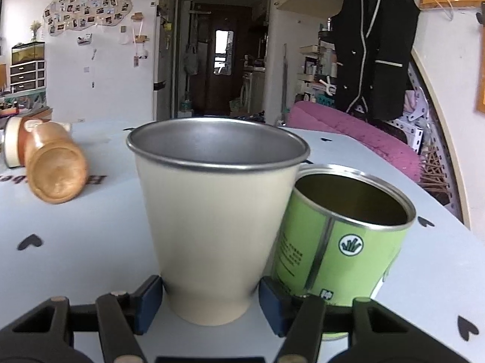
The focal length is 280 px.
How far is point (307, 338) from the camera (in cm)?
6.5
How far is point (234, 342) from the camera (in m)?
0.142
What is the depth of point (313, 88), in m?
1.306
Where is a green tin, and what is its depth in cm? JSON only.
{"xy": [361, 238], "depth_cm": 10.0}
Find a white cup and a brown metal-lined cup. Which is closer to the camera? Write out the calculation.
White cup: at (218, 181), depth ≈ 8.7 cm
Brown metal-lined cup: at (55, 162), depth ≈ 24.7 cm
Depths: 8.7 < 24.7
Answer: white cup
